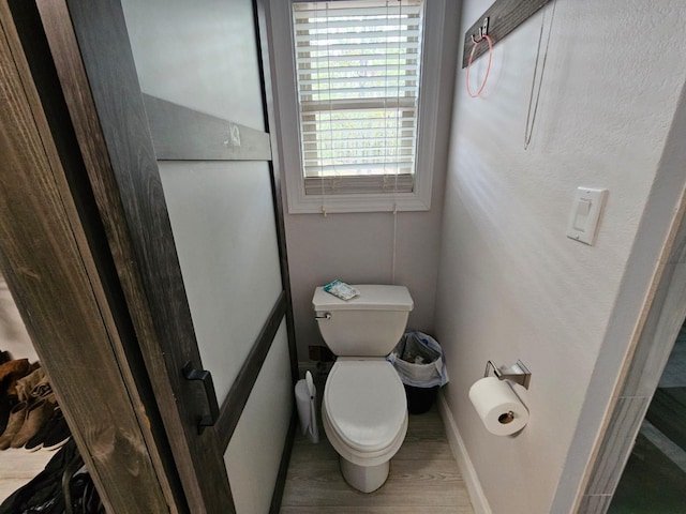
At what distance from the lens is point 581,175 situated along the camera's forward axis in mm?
663

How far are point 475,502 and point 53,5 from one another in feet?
6.19

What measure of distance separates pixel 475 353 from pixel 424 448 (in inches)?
27.1

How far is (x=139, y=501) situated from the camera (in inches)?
24.2

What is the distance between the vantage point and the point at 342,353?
1.64 metres

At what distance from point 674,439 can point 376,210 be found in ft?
4.44

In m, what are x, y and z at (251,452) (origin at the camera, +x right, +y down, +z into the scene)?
(-0.31, 0.65, 0.97)

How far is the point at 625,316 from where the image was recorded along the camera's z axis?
23.0 inches

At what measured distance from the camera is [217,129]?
77 cm

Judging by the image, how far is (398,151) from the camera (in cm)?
161

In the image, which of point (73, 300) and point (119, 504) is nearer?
point (73, 300)

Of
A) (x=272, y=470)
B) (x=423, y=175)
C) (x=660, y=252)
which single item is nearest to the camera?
(x=660, y=252)

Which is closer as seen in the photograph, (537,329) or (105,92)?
(105,92)

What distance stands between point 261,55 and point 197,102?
63 centimetres

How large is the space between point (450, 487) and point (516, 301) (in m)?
1.04

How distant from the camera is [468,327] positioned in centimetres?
132

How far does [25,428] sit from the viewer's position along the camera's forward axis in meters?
1.16

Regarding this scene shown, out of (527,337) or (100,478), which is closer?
(100,478)

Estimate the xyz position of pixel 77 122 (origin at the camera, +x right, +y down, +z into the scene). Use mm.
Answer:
(-357, -181, 391)

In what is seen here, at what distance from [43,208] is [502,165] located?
3.89 feet

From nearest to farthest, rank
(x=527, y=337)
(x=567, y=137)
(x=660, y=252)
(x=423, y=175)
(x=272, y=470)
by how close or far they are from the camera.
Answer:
(x=660, y=252) → (x=567, y=137) → (x=527, y=337) → (x=272, y=470) → (x=423, y=175)

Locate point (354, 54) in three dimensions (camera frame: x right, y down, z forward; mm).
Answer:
(57, -1022, 1461)

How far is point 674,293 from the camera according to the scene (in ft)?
1.84
